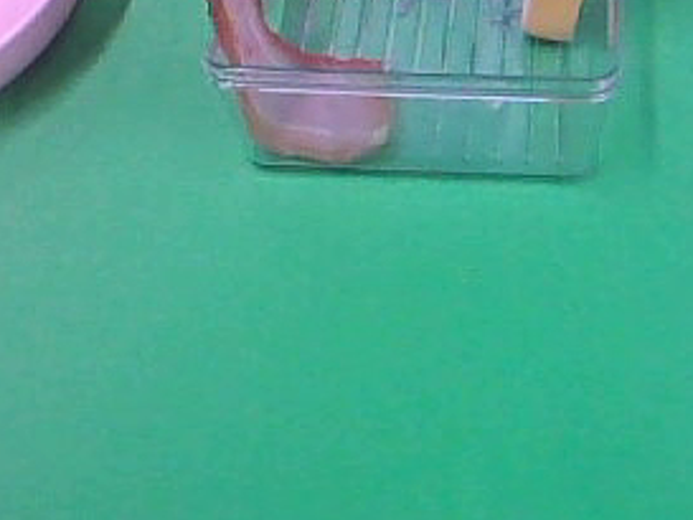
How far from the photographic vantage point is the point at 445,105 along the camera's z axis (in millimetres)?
417

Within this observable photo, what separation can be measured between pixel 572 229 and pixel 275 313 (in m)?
0.103

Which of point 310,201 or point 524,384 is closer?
point 524,384

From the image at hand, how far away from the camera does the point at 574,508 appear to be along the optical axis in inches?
14.10

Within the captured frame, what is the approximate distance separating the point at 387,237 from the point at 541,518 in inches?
4.54

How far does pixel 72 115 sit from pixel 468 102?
0.151 meters

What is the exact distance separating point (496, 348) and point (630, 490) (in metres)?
0.063

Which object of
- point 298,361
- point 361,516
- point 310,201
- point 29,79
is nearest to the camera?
point 361,516

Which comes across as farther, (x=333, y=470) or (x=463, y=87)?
(x=463, y=87)

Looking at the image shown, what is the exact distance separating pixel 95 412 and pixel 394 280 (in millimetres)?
103

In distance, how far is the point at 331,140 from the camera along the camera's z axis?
17.17 inches

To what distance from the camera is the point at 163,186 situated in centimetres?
44.8

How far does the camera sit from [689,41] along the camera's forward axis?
0.470m

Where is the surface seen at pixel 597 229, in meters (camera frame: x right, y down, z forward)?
(0.084, -0.010, 0.420)

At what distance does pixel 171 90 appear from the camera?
1.567 feet

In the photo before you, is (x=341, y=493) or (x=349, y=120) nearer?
(x=341, y=493)

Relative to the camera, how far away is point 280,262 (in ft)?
1.389

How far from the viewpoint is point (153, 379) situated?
399mm

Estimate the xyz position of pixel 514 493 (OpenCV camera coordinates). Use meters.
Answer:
(0.049, 0.068, 0.363)

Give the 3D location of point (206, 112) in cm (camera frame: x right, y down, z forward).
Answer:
(-5.0, -5.3, 46.9)

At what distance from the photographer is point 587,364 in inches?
15.27

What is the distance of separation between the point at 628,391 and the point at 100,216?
0.189 metres

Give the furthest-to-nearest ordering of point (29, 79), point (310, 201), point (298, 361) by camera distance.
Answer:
point (29, 79)
point (310, 201)
point (298, 361)
